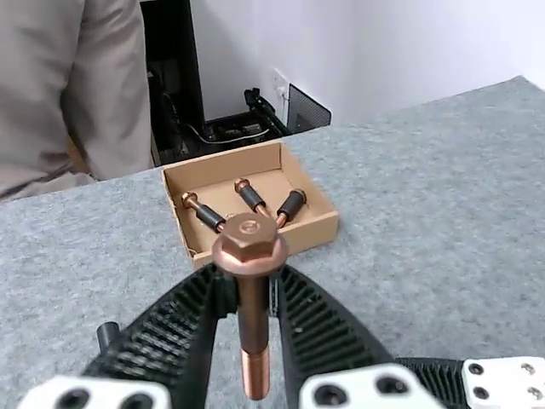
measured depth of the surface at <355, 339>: 92 millimeters.
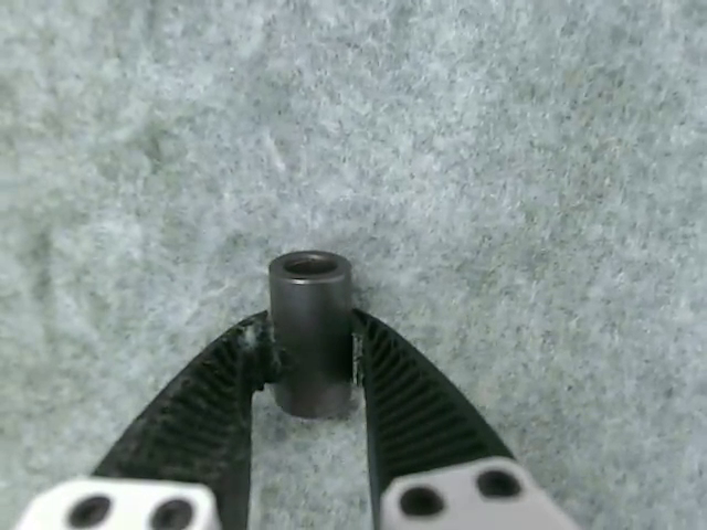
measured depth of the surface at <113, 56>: 113 millimeters.
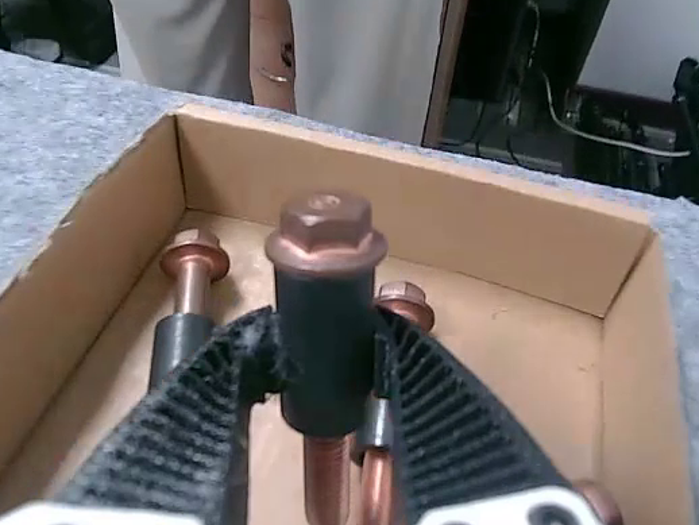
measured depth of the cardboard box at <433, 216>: 188 millimeters.
